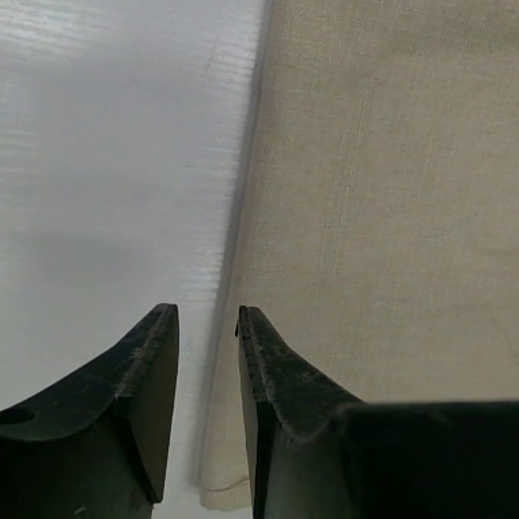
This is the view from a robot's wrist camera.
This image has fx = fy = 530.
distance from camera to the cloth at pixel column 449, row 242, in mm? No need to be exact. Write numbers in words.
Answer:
Two hundred forty-one millimetres.
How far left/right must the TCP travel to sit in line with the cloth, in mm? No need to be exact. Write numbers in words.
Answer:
Right one hundred seven millimetres.
